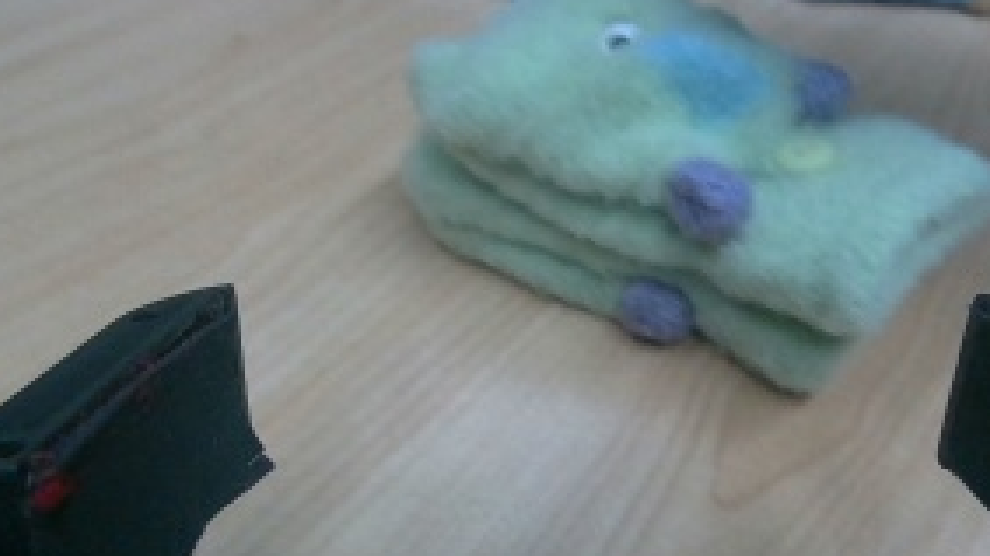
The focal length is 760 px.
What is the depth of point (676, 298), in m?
0.16
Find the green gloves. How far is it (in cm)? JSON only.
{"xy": [694, 176], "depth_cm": 14.0}
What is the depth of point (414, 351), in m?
0.16
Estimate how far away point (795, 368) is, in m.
0.15
